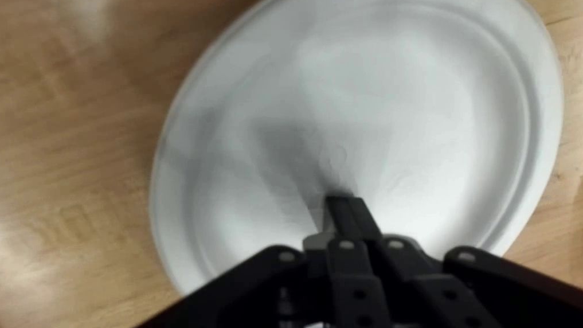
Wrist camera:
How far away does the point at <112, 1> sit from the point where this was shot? 0.120 m
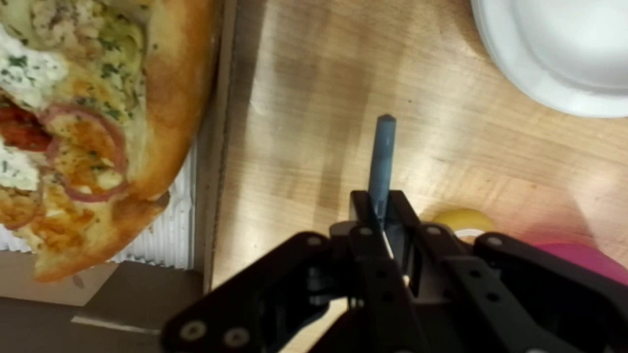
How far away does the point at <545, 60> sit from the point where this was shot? 0.155 m
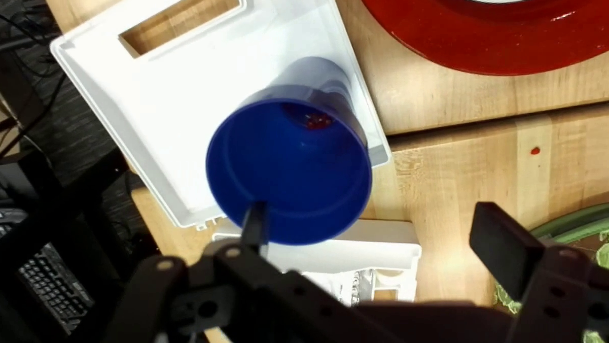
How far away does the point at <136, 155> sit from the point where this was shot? 0.367 m
